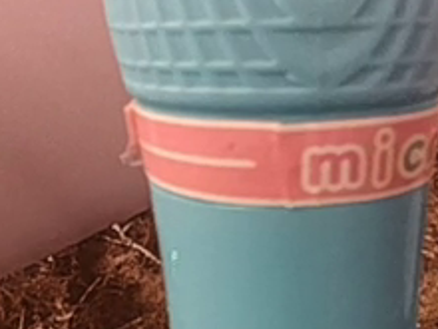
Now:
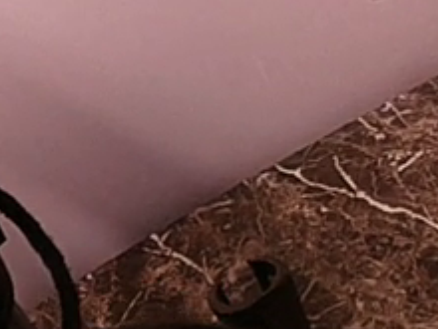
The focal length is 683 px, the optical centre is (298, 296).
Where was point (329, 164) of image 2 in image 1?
hidden
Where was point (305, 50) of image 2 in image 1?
hidden
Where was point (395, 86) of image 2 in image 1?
hidden
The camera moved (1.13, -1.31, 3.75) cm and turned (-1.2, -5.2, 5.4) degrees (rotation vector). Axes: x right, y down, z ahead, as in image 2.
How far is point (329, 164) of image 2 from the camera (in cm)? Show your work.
In image 1: hidden, so can't triangulate
Depth ~ 74.0 cm
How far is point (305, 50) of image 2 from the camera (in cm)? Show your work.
In image 1: hidden, so can't triangulate
Depth ~ 78.1 cm
